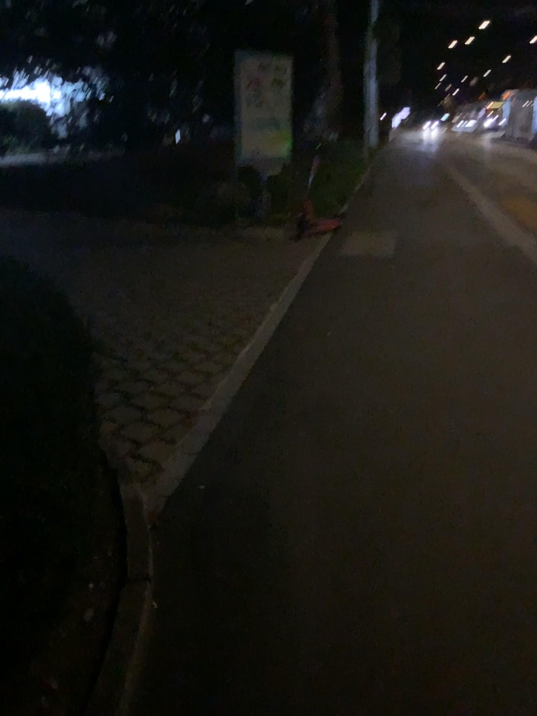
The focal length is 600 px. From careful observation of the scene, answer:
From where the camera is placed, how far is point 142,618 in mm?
1713

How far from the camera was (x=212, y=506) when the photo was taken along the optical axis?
240 centimetres

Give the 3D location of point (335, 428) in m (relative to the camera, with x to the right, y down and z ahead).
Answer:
(0.34, 0.39, 3.01)

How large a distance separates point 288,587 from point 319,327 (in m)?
2.76

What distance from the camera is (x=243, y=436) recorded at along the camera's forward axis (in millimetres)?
2947

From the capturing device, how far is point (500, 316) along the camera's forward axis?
4707 millimetres

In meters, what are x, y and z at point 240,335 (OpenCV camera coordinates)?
(-0.20, -0.11, 4.37)

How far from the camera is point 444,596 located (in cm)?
193

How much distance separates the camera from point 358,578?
200 cm

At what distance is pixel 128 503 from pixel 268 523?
54cm

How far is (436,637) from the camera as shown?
1.77 metres

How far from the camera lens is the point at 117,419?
305cm

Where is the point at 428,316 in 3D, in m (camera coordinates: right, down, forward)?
(1.28, -0.27, 4.74)

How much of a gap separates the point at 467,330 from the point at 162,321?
7.55ft

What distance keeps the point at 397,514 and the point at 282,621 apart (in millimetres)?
708

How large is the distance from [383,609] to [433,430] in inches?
49.8

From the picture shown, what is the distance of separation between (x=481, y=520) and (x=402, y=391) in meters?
1.20

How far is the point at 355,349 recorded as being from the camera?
160 inches
